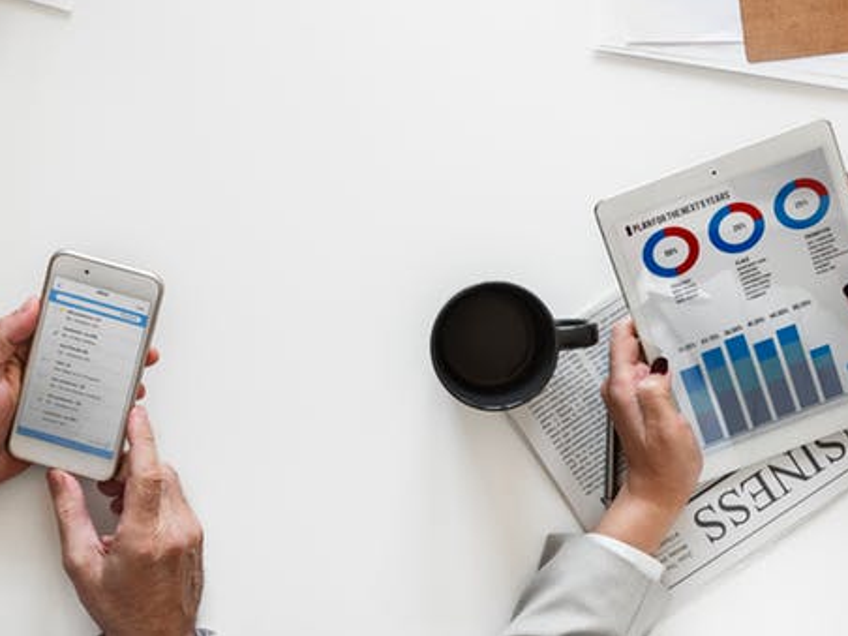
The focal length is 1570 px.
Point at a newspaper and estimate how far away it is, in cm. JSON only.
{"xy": [715, 501], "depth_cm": 110.3}
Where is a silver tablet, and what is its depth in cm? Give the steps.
Pixel: (753, 297)
Endpoints: (715, 158), (794, 447)
Span in the image = √((794 − 715)² + (447 − 158)²) = 300 px
Physical span ≈ 20.7 cm
Distance = focal length × physical span / span in the image = 1570 × 20.7 / 300 = 108.3 cm
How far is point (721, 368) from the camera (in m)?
1.09
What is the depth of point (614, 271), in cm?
108.5
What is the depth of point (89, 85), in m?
1.12
